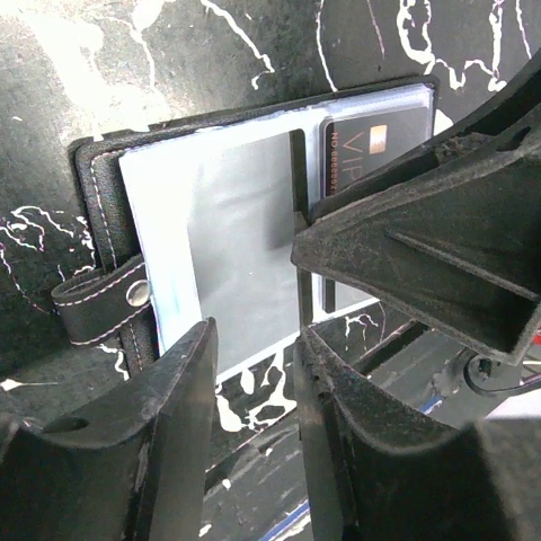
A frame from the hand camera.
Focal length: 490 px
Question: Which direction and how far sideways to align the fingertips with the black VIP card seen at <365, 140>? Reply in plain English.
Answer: The off-center distance of the black VIP card seen at <365, 140> from the gripper centerline is 4.6 cm right.

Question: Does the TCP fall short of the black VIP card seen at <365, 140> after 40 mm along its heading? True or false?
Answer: true

